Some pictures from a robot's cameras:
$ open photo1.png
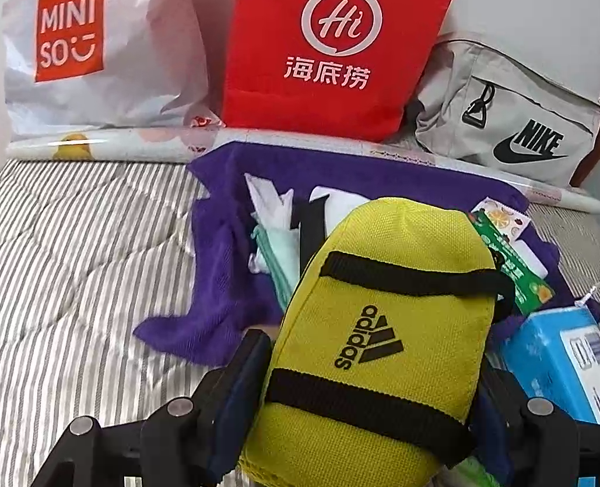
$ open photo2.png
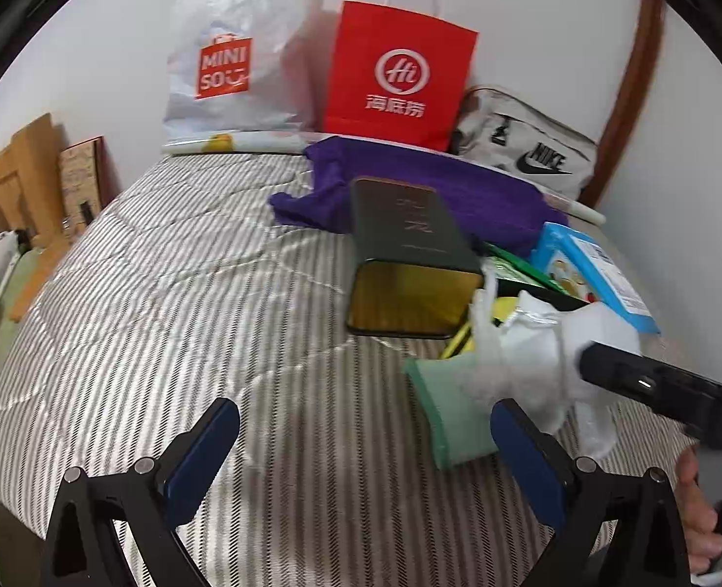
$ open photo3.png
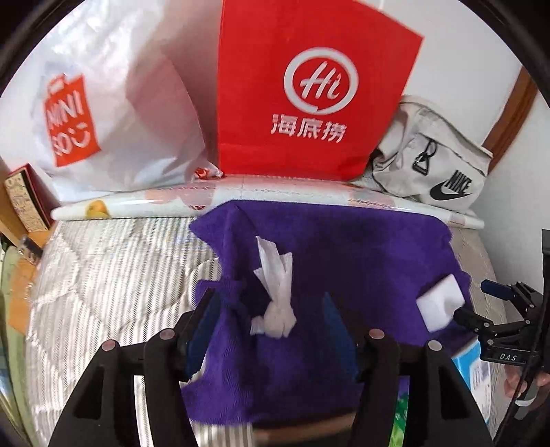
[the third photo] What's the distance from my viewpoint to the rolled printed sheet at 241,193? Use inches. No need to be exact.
Roughly 9 inches from the viewpoint.

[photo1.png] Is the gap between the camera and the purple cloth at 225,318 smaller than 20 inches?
Yes.

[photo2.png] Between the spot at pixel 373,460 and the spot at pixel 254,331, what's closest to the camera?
That's the spot at pixel 373,460.

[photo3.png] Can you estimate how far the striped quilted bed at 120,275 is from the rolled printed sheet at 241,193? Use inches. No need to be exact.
Close to 7 inches.

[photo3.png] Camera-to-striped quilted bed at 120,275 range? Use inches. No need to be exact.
It's about 7 inches away.

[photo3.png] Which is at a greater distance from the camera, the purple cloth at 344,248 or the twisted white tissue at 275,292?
The purple cloth is the more distant one.

